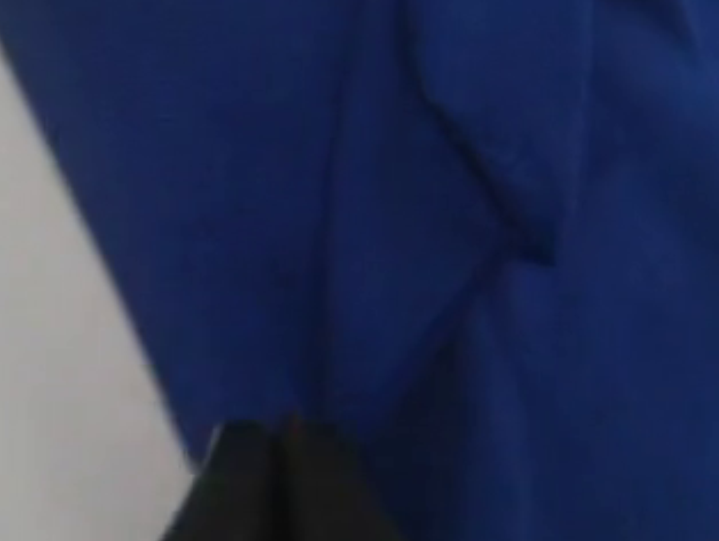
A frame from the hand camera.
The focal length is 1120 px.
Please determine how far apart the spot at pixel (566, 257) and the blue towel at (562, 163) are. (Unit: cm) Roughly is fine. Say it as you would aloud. Three centimetres.
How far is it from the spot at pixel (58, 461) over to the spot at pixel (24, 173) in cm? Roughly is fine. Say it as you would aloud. Eight centimetres.
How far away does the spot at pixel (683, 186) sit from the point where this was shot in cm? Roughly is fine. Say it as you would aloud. Thirty-four centimetres.
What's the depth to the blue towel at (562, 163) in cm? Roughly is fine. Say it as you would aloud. Thirty-two centimetres.
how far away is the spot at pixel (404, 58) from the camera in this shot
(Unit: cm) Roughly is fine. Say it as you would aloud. Thirty-two centimetres.
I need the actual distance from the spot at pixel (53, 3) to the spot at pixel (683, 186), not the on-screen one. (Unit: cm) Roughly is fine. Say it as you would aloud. Nineteen centimetres.
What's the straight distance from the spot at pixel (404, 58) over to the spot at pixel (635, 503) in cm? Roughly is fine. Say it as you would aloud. Thirteen centimetres.
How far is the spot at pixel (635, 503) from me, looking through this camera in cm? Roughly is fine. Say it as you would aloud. Thirty-one centimetres.
